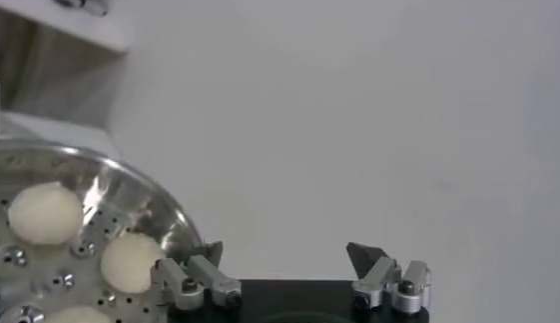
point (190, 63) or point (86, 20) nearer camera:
Point (190, 63).
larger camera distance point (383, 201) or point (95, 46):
Point (95, 46).
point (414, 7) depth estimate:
408 mm.
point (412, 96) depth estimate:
400 mm.
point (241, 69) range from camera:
595 mm.
